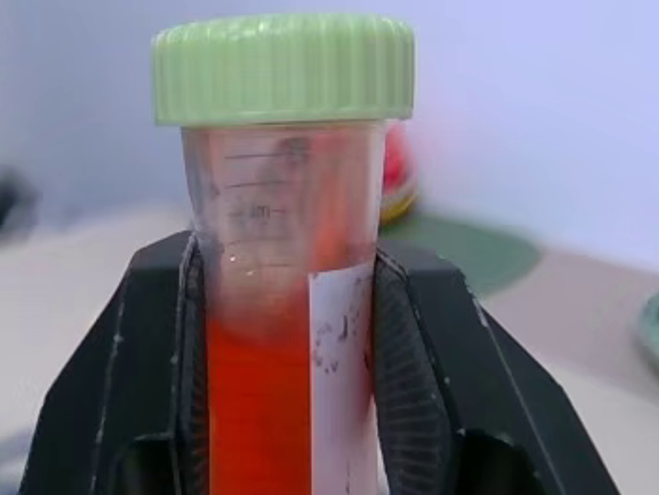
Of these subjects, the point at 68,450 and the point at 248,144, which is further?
the point at 248,144

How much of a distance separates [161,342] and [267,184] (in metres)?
0.024

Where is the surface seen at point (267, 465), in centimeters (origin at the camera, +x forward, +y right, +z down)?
(9.8, -0.8, 2.9)

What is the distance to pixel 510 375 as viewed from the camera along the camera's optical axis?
0.247 ft

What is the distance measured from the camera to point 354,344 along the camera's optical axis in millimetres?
97

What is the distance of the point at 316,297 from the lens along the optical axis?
92 millimetres

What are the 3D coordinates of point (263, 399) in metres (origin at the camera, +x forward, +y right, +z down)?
(0.095, -0.008, 0.019)

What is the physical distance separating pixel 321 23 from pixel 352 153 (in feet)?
0.052

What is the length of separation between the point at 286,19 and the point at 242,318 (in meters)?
0.036

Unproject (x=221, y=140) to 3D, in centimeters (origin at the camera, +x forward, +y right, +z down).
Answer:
(8.7, -1.3, -1.2)

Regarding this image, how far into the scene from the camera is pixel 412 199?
74.7cm

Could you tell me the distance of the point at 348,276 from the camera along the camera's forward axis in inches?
3.70

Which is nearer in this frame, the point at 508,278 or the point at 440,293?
the point at 440,293

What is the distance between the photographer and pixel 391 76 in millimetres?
85

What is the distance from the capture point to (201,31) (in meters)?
0.082

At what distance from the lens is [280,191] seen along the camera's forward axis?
0.286 ft

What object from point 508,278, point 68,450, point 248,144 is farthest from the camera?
point 508,278

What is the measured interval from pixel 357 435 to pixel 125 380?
4.1 cm

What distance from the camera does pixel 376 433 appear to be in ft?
0.348

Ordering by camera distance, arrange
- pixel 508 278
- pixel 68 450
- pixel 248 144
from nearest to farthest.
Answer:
1. pixel 68 450
2. pixel 248 144
3. pixel 508 278

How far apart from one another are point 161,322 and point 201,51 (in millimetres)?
30

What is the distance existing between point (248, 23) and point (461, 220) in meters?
0.651
